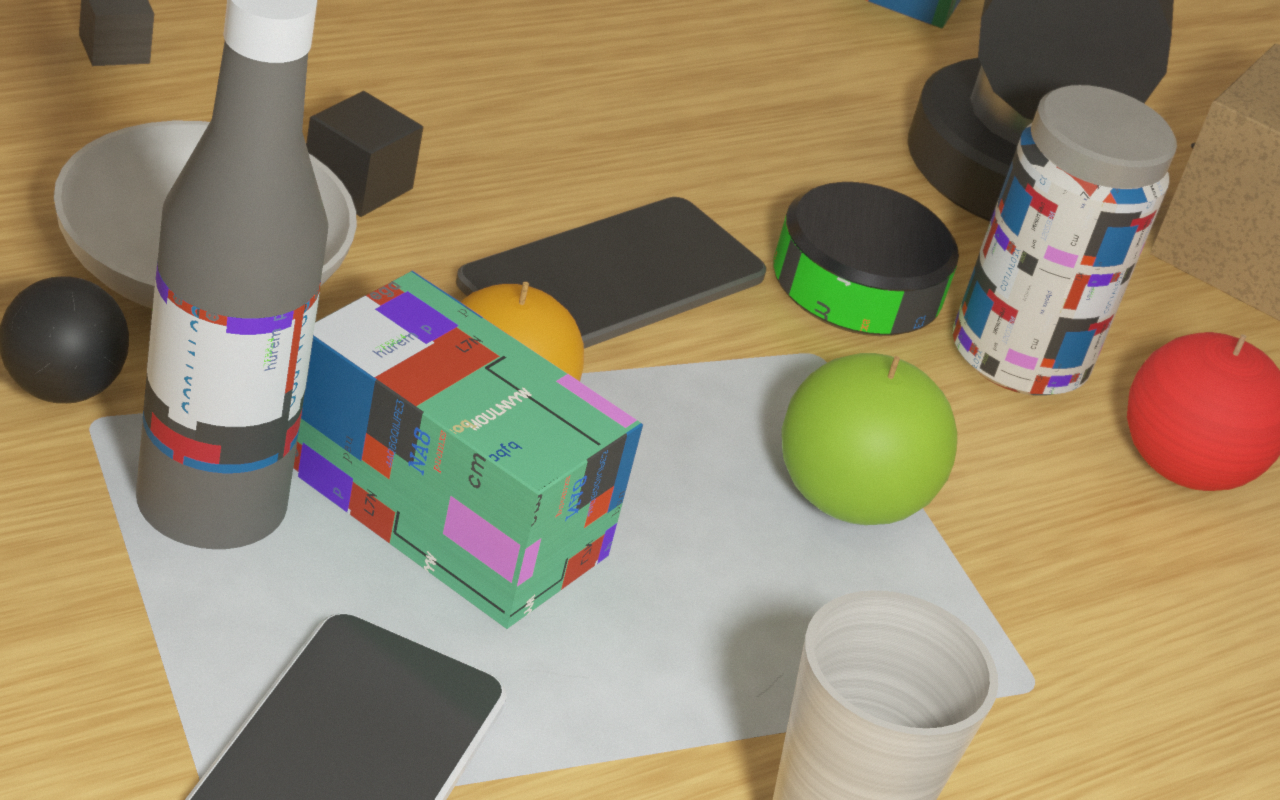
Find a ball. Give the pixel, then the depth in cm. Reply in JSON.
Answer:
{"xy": [63, 339], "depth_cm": 94.4}

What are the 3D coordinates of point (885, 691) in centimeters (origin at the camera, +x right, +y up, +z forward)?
(8.8, -10.5, 85.6)

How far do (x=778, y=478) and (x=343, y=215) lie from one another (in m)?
0.23

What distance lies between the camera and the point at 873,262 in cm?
111.5

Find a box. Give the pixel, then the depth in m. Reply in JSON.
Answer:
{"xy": [462, 447], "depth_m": 0.900}

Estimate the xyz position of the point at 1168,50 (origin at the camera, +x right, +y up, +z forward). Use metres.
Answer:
(0.257, 0.170, 1.159)

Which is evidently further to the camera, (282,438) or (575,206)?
(575,206)

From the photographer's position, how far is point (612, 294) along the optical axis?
1100 millimetres

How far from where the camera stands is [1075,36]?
45.85 inches

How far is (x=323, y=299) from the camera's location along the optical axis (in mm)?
1067

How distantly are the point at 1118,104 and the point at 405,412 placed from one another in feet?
1.22

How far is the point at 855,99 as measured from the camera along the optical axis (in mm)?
1297

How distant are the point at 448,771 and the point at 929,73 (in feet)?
2.03

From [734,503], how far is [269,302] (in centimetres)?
24.6

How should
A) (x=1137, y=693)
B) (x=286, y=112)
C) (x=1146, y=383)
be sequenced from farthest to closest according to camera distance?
(x=1146, y=383)
(x=1137, y=693)
(x=286, y=112)

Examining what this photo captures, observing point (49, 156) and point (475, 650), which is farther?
point (49, 156)

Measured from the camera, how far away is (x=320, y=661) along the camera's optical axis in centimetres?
88.5

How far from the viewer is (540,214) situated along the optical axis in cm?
115.2

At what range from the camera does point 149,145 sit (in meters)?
1.09
